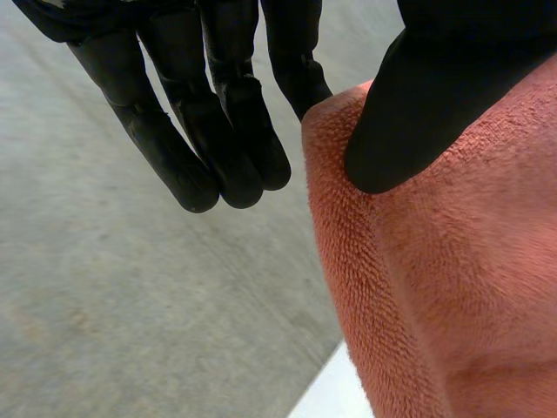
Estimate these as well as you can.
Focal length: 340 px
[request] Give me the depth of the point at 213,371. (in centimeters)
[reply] approx. 63.0 centimeters
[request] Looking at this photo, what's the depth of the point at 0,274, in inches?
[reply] approx. 20.7 inches
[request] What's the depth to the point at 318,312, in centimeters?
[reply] approx. 73.7 centimeters
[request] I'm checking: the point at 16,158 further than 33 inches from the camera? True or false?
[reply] false
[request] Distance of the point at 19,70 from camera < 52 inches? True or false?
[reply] true
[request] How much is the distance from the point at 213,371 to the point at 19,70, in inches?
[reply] approx. 24.8 inches
